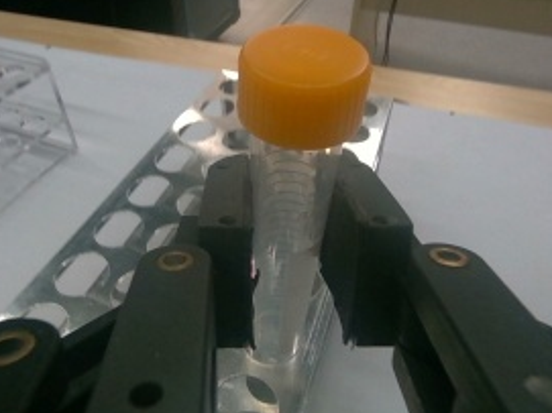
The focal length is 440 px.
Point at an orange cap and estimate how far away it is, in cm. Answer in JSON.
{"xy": [304, 62], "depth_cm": 6.3}
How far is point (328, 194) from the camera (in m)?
0.085
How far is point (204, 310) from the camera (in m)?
0.063
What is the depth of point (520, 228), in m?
0.269
